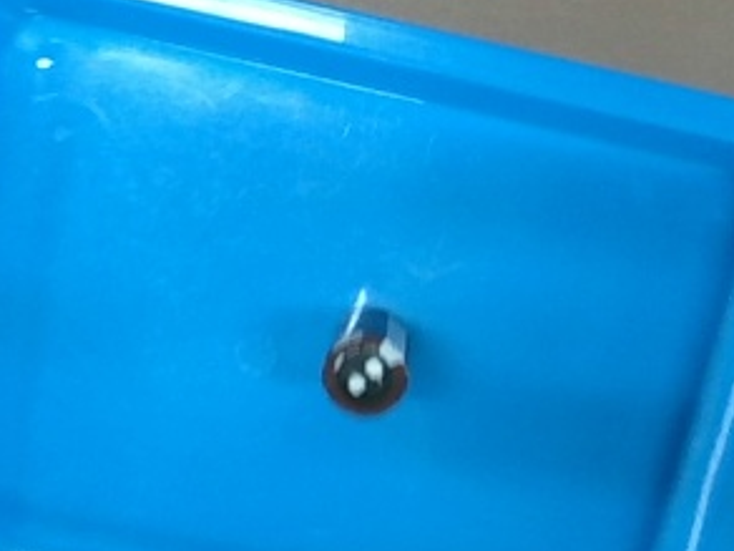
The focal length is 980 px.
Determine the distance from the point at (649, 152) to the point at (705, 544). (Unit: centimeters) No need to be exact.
15 centimetres
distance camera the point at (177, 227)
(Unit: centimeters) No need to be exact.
37 centimetres
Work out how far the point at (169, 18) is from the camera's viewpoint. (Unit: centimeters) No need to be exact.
34 centimetres
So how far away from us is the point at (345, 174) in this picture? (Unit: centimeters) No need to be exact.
36 centimetres
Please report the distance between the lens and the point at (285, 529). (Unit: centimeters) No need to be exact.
39 centimetres
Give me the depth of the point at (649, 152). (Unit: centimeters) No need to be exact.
36 centimetres
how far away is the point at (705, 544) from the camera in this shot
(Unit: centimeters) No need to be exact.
36 centimetres
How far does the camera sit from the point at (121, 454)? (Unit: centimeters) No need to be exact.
39 centimetres
